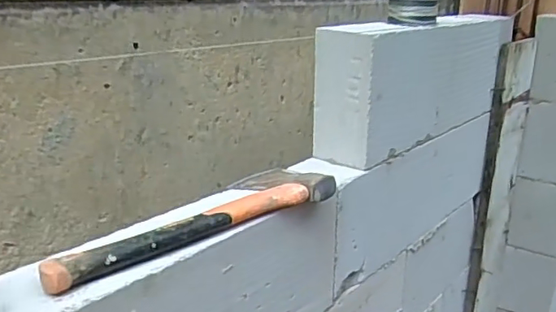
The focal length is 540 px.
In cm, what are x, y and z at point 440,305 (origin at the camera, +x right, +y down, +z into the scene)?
(37.6, 34.7, 120.9)

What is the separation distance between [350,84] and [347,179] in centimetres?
13.6

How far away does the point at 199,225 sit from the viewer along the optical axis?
0.580 m

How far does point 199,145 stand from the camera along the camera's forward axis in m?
0.930

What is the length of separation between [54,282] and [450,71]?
2.466 ft

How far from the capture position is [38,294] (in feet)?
1.620

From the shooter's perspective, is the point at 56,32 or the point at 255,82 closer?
the point at 56,32

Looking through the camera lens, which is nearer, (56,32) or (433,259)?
(56,32)

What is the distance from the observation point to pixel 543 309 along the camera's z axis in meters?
1.432

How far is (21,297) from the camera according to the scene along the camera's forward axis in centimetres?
48.8

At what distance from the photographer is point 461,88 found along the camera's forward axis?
101.9 cm

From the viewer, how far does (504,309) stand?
1479 millimetres

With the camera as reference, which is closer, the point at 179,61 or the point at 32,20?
the point at 32,20

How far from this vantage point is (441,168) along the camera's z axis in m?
1.020

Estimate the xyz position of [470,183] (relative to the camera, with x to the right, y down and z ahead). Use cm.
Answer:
(43.2, 6.1, 118.4)

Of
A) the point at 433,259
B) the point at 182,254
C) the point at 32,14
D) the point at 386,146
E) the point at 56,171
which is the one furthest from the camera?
the point at 433,259

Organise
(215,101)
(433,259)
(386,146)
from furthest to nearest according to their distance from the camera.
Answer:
(433,259) → (215,101) → (386,146)

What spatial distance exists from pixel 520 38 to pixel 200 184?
0.791m

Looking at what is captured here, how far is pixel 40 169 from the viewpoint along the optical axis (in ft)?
2.418

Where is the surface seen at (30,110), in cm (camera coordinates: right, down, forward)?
(-29.9, -5.4, 70.9)

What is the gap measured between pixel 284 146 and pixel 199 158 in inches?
8.70

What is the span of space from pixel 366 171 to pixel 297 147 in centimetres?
33.3

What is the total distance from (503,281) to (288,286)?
0.971m
